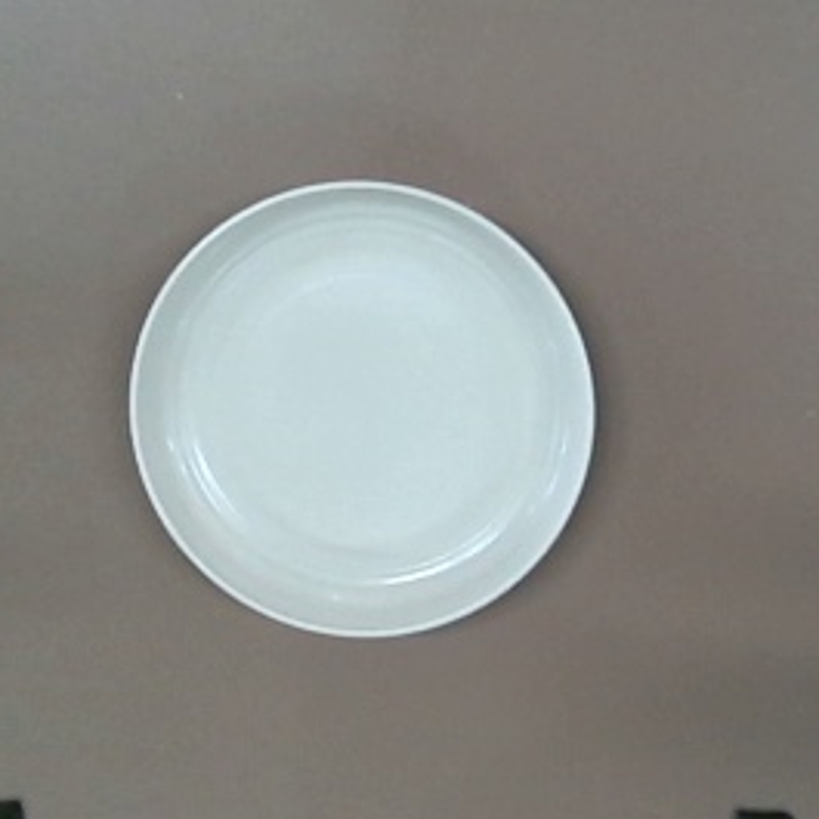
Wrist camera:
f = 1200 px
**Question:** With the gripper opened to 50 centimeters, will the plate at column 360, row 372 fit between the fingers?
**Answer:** Yes

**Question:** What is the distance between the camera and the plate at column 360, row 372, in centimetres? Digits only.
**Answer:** 52.9

